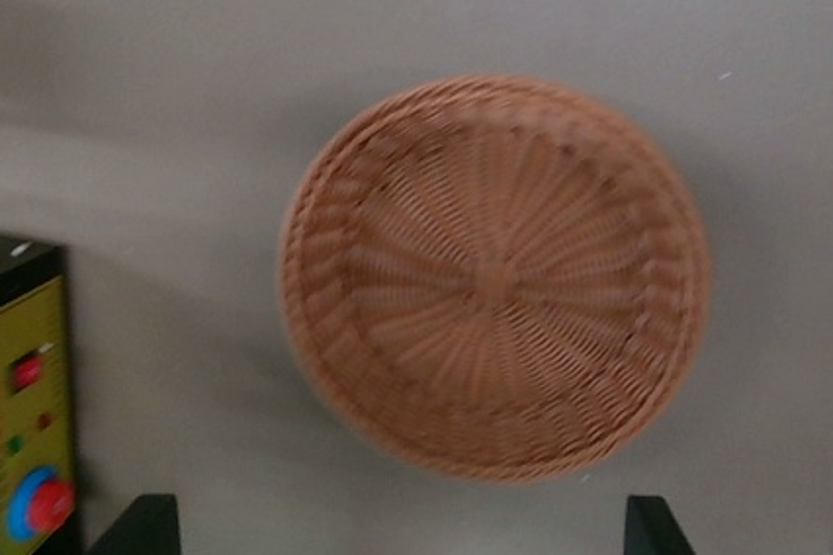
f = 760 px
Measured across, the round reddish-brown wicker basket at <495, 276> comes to 29.2 centimeters.
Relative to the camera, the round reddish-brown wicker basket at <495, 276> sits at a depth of 55.8 centimeters.
